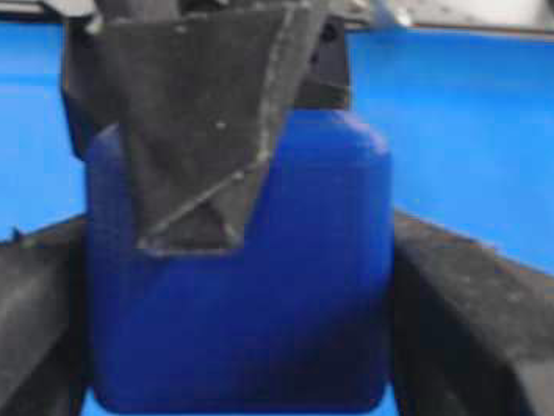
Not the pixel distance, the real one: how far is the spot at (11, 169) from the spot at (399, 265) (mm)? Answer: 450 millimetres.
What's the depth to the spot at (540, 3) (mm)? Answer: 753 millimetres.
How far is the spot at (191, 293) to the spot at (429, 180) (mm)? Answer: 466 millimetres.
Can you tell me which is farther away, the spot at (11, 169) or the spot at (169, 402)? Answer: The spot at (11, 169).
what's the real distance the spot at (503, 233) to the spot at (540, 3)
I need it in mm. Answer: 265 millimetres.
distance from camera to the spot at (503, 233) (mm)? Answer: 561 millimetres.
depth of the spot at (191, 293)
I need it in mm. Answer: 134 millimetres.
